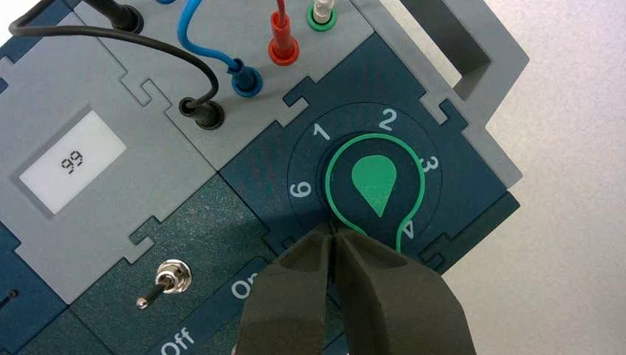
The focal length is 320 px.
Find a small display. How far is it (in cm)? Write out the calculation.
Position in the image: (90, 147)
Edge pixels: (37, 196), (110, 128)
Apparent span = √((110 - 37)² + (196 - 128)²) = 100 px
Actual span ≈ 4.5 cm
Distance from the camera = focal length · actual span / apparent span = 320 · 4.5 / 100 = 14.4 cm
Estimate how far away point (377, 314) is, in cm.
6.4
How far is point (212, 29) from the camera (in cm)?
13.6
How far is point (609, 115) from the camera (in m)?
0.22
